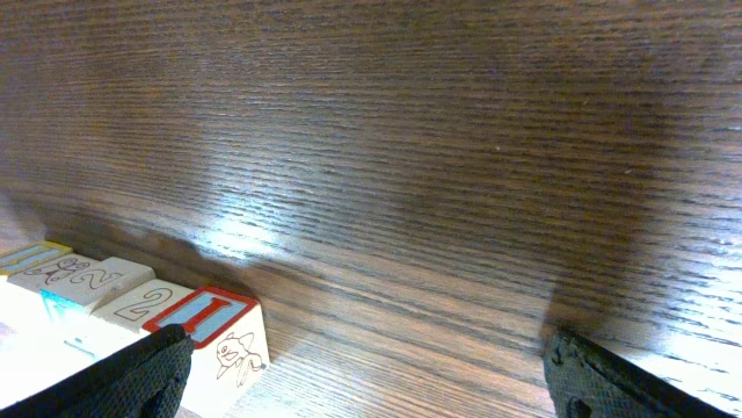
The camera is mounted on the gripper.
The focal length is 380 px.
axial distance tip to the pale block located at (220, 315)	3 cm.
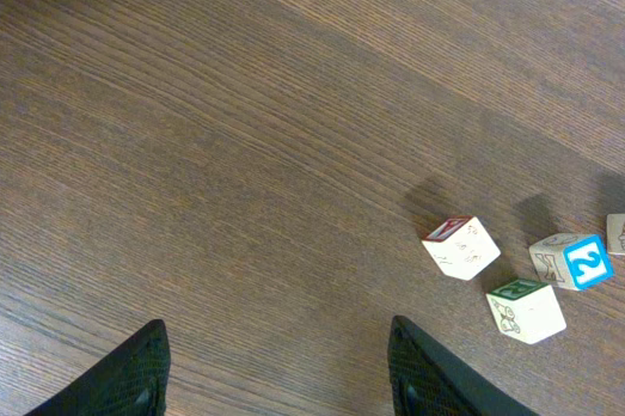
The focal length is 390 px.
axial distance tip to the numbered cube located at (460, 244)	14 cm.
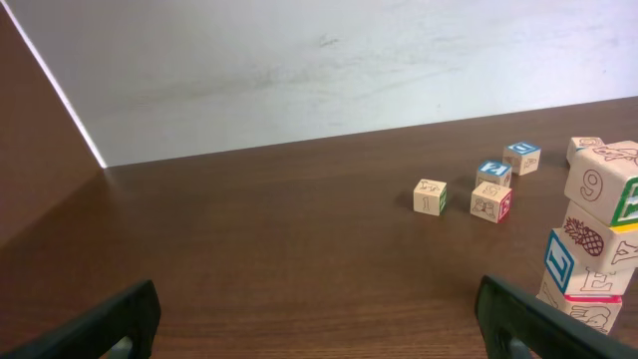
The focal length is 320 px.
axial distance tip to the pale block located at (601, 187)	7 cm.
